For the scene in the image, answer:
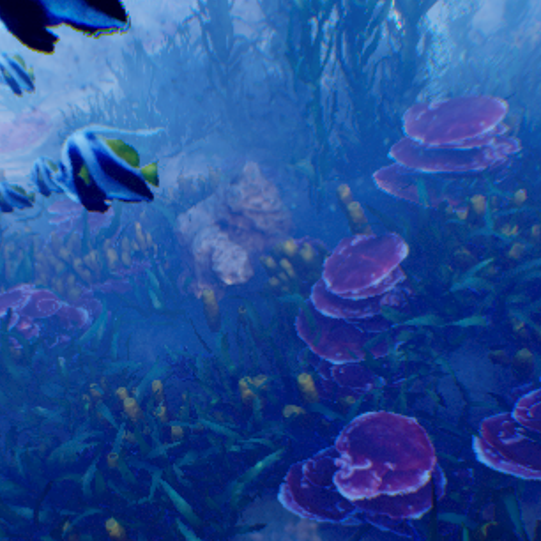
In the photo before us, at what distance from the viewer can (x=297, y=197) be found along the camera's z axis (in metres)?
10.4

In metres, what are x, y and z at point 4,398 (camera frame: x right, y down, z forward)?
(-3.35, 1.58, 6.52)

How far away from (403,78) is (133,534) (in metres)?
7.39

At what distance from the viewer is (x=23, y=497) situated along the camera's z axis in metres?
5.21

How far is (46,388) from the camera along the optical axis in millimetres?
6822

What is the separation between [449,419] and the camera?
19.5ft

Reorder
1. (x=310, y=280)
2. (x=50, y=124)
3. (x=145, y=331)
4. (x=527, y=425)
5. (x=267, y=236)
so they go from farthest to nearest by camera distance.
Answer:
(x=50, y=124) > (x=267, y=236) > (x=145, y=331) > (x=310, y=280) > (x=527, y=425)

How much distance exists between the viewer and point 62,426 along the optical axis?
252 inches

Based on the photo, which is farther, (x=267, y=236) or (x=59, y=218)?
(x=59, y=218)

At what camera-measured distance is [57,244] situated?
9539mm

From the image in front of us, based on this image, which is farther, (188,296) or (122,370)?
(188,296)

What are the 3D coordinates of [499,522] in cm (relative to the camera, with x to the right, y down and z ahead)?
(176, 198, 451)

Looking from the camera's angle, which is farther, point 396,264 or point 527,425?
point 396,264

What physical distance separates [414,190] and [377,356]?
237cm

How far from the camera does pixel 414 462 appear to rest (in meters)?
5.01

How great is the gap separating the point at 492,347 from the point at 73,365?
4.86 meters

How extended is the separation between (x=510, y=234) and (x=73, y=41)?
58.7 feet

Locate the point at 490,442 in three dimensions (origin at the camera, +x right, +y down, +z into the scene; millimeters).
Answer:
(1853, 1520, 5111)

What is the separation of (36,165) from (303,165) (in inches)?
154

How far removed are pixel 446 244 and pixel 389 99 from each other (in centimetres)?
366

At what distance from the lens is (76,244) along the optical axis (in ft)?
32.1

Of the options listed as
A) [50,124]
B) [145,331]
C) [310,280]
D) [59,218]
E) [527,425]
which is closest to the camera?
[527,425]

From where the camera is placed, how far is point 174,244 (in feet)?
32.5
